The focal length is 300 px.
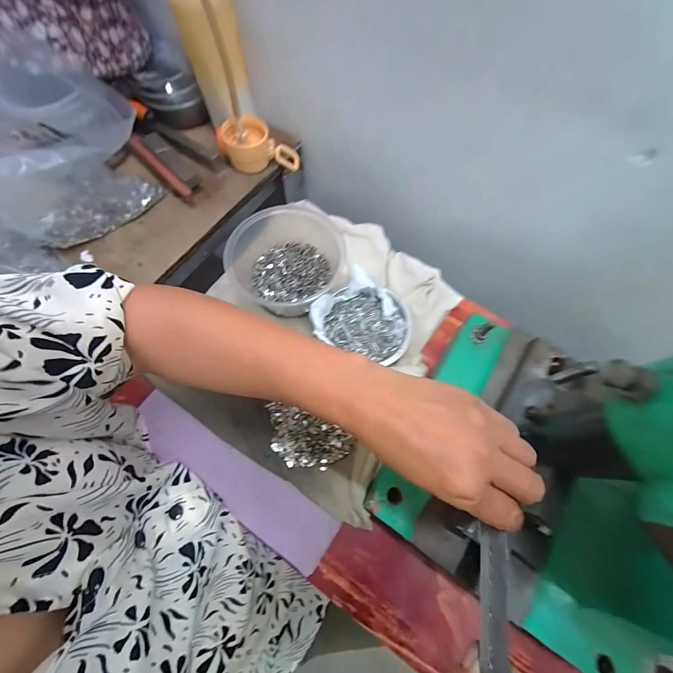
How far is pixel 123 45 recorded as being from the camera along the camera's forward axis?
398mm

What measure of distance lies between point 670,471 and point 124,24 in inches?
27.19

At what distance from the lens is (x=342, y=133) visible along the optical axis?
62.7 centimetres

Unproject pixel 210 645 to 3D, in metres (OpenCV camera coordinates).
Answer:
(-0.127, 0.311, 0.305)

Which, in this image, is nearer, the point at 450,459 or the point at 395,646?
the point at 450,459

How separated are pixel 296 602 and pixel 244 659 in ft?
0.26

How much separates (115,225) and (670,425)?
0.56m

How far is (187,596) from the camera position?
0.799 ft

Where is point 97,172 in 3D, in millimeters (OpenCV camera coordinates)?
(-283, -194, 359)

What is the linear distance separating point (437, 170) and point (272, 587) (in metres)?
0.95

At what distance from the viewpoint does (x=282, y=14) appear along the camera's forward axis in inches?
12.99

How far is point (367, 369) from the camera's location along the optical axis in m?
0.21

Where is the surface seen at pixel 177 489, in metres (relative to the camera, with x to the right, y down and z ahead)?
(-0.149, 0.142, 0.282)

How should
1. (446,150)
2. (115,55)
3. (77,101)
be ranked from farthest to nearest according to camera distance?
(446,150)
(115,55)
(77,101)

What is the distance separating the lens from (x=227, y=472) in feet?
1.19

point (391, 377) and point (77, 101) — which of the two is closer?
point (391, 377)

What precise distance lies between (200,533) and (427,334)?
33.3 centimetres

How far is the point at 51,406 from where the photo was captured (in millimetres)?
179

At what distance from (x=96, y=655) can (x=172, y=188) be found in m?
0.48

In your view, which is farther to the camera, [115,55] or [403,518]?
[115,55]

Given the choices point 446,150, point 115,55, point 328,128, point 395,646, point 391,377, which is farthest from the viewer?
point 446,150

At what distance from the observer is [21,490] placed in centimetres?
17.4

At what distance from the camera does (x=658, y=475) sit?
145mm
